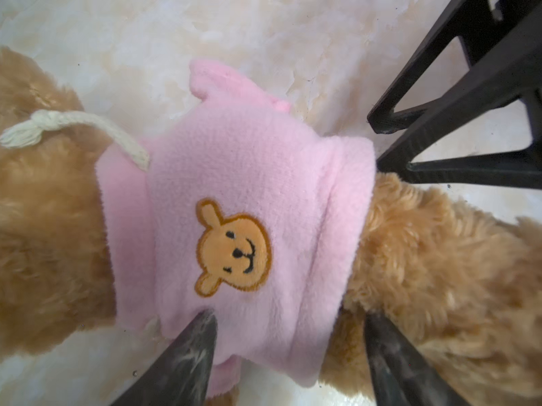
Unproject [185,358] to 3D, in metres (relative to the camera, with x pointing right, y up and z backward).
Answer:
(-0.025, -0.044, -0.073)

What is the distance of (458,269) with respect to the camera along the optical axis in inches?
2.94

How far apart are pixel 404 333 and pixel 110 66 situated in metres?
0.327

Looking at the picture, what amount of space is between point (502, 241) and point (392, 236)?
0.118ft

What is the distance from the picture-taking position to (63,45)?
26.2cm

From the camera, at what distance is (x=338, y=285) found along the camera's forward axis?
78 mm

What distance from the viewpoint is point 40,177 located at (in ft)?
0.294

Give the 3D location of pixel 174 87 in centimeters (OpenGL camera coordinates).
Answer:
(-9.6, 10.9, -23.1)

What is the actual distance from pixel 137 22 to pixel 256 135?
276mm

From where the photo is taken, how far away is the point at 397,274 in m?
0.078

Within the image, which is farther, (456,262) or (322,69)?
(322,69)

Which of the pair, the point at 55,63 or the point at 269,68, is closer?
the point at 269,68

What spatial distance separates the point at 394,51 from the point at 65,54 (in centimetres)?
35.0

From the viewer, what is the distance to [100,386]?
0.573 ft

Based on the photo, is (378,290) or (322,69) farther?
(322,69)

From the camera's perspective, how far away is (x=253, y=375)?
16.3cm

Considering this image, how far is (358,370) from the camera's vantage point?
0.085 m
